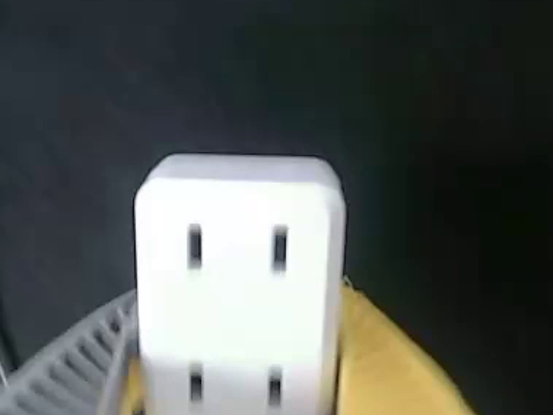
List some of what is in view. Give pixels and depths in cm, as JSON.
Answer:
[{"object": "white outlet socket", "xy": [240, 360], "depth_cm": 10.6}]

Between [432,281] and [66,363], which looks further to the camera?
[432,281]

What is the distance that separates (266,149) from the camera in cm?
15.2

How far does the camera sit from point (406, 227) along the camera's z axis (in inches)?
5.83

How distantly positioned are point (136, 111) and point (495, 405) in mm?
103

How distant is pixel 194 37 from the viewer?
0.149 meters

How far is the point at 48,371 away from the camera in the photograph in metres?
0.101

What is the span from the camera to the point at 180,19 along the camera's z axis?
0.149m

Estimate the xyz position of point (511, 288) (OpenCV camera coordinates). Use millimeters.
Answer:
(49, 17, 146)

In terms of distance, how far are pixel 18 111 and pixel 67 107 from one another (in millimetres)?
14

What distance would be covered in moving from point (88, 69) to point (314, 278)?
0.086 m

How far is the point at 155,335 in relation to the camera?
106mm

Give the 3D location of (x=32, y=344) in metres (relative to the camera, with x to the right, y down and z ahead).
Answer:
(-0.063, 0.035, 0.166)

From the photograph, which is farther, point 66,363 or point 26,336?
point 26,336

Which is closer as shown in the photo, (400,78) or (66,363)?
(66,363)

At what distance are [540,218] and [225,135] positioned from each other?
0.069 metres

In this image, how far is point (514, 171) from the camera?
14.3 centimetres

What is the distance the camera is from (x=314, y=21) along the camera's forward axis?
0.147m
